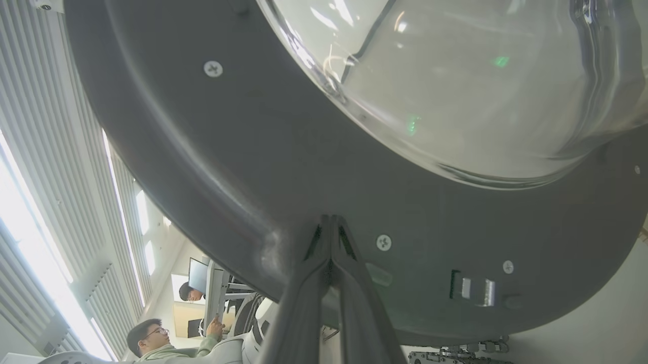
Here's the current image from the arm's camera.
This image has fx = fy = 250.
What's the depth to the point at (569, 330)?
42.8 centimeters
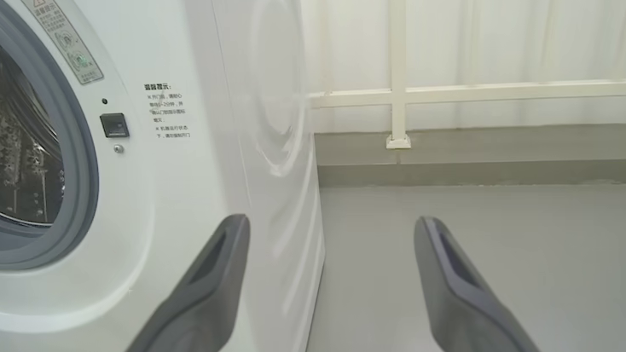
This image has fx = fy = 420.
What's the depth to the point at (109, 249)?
44.3 centimeters
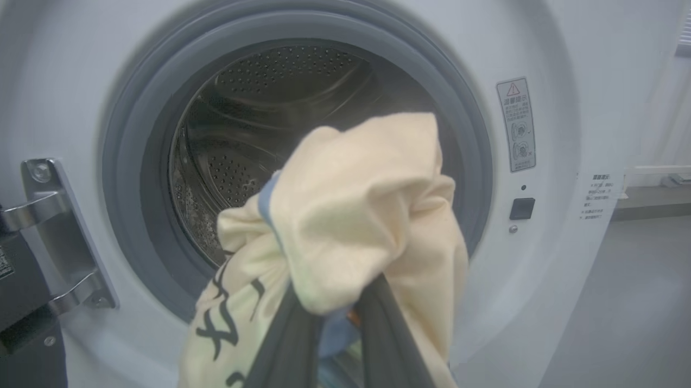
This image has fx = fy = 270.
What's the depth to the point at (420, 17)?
19.3 centimeters
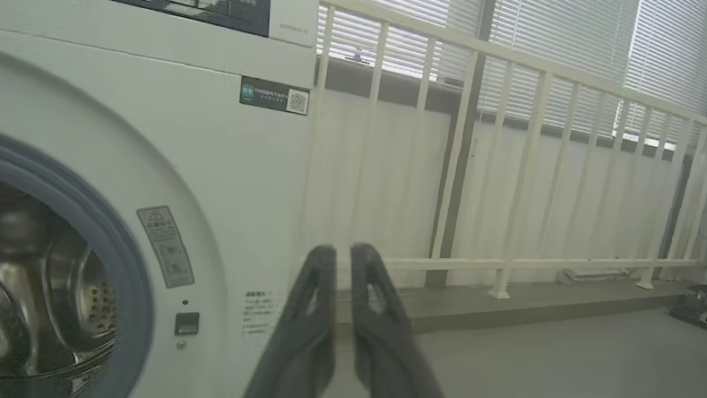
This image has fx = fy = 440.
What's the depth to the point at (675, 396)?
138.3 centimeters
